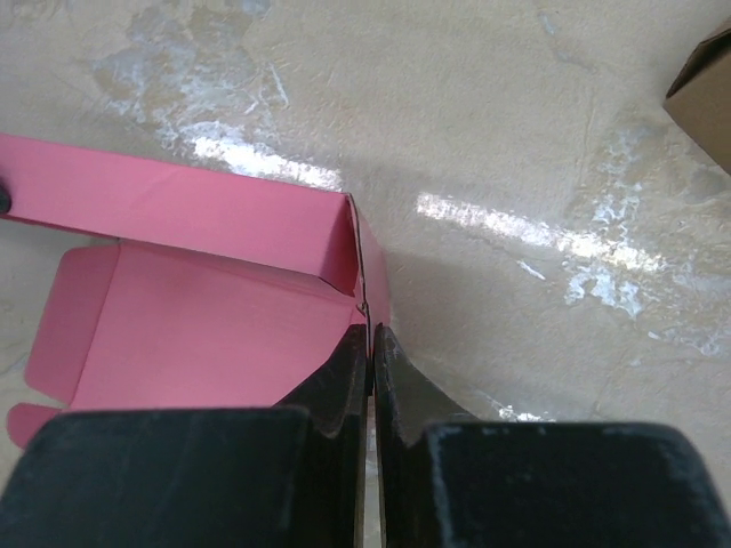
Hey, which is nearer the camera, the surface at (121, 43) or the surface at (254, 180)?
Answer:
the surface at (254, 180)
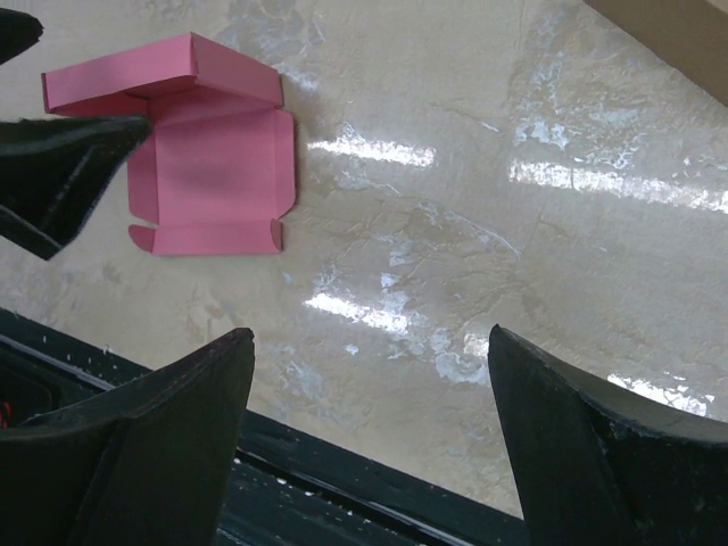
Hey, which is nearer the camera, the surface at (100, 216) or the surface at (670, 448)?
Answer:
the surface at (670, 448)
